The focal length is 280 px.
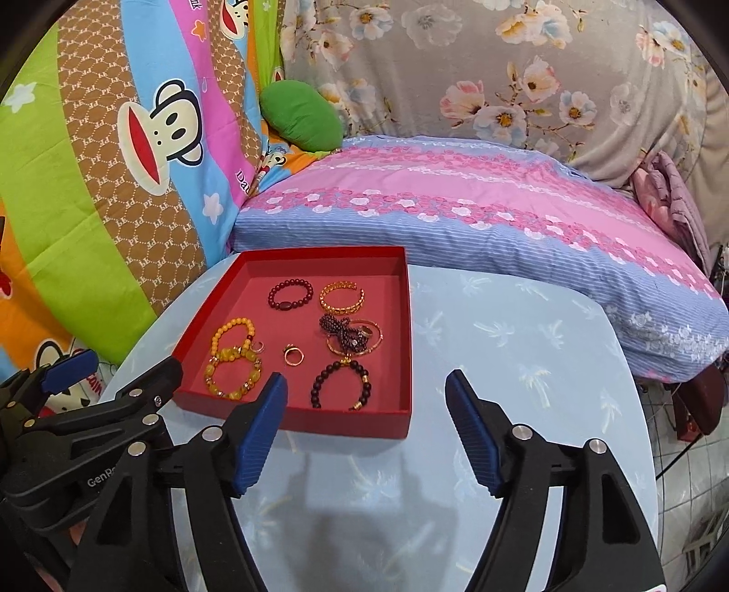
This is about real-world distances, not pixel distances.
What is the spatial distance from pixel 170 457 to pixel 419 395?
0.22 metres

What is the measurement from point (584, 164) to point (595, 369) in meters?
1.05

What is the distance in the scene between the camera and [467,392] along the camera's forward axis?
9.5 centimetres

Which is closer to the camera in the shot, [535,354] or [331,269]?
[535,354]

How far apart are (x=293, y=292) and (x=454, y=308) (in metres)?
0.22

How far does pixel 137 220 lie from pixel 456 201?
1.900 ft

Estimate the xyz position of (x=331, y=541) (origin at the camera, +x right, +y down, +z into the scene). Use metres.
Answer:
(-0.026, 0.178, 0.157)

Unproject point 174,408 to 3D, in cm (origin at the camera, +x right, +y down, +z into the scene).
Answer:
(-21.1, 11.3, 24.5)

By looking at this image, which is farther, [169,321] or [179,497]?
[169,321]

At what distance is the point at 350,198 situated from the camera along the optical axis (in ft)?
1.77

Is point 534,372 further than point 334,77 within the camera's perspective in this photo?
No

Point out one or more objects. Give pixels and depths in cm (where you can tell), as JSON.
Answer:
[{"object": "red tray", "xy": [296, 421], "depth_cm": 21.3}, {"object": "light blue table", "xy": [524, 364], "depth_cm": 26.6}, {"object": "gold cuff", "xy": [341, 297], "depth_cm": 37.0}, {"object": "dark red bead bracelet", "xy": [290, 294]}, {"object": "green cushion", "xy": [300, 114], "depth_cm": 74.7}, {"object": "gold bangle", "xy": [381, 338]}]

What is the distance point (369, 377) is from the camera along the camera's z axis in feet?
0.90

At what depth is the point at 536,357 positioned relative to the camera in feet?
0.89

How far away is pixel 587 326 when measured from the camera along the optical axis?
0.968 ft

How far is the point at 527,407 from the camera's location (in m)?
0.23

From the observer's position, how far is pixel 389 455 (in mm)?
211

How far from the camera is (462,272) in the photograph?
39.7 centimetres
